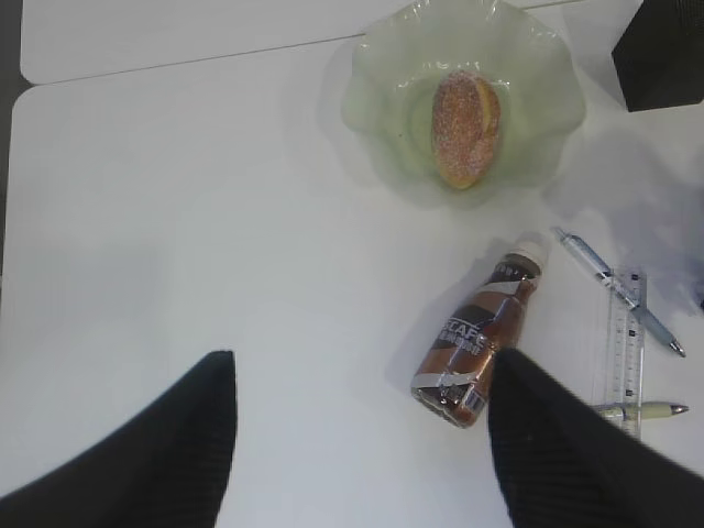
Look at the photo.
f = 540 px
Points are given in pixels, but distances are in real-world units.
Prompt: Work out how far the spot at pixel <402, 94> is from the spot at pixel <158, 46>.
Response: approx. 27.5 cm

Prompt: i need the depth for the spot at pixel <648, 358>
Response: approx. 46.6 cm

Prompt: In three-dimensional space, how far apart are the spot at pixel <583, 185> and the spot at pixel <659, 166>?
Response: approx. 7.4 cm

Prompt: If you measured straight from the spot at pixel <399, 435> to the spot at pixel <648, 358> with a ruler, what would you get?
Response: approx. 22.2 cm

Prompt: Please tell me the depth of the spot at pixel <659, 166> as seen from the camera.
Response: approx. 51.9 cm

Prompt: Am I right that the spot at pixel <399, 435> is closer to the camera than the spot at pixel <158, 46>, or not? (yes/no)
Response: yes

Prompt: camera to the spot at pixel <132, 466> distance pls
Response: approx. 7.5 cm

